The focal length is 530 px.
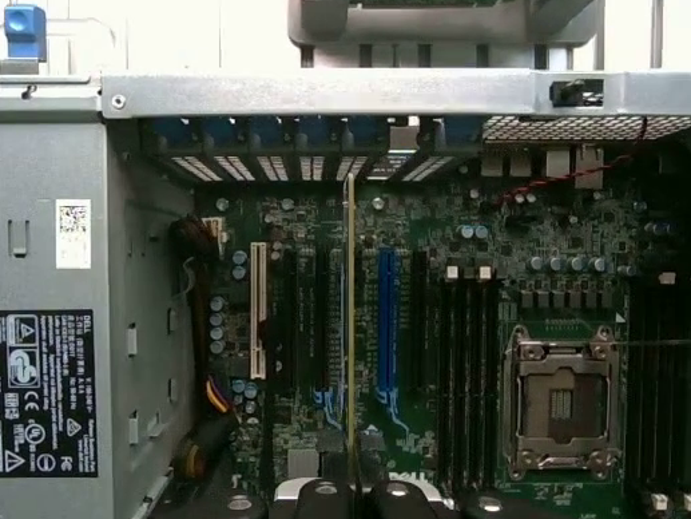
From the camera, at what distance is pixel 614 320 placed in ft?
1.156

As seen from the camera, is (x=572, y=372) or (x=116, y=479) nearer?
(x=116, y=479)

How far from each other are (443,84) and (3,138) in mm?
162

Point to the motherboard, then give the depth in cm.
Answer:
(495, 230), 34.7 cm

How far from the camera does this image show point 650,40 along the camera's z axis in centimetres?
37.2

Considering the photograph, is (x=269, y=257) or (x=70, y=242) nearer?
(x=70, y=242)

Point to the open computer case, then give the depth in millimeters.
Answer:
(288, 94), 189 millimeters

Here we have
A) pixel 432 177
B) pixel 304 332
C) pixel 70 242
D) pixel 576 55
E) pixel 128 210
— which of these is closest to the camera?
pixel 70 242

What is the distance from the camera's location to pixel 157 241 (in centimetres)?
25.5

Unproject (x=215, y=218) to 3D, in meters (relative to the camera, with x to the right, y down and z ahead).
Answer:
(-0.079, -0.025, 0.317)

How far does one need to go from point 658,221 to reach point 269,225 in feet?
0.827

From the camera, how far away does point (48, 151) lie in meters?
0.188

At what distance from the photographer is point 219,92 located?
0.187m

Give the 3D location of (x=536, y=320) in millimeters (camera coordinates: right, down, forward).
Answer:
(124, 40, 349)

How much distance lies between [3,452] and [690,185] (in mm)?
410

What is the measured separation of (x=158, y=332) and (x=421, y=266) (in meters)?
0.166

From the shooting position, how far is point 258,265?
0.327m

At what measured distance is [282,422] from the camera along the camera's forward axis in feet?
1.118

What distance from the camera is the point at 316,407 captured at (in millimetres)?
341

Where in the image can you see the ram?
[350, 323]
